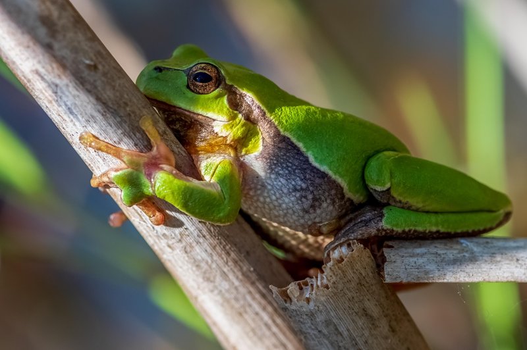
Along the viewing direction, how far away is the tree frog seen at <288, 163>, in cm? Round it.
8 cm, roughly.
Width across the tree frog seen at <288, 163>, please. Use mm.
15 mm
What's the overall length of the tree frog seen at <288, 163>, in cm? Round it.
Roughly 5 cm at its longest.
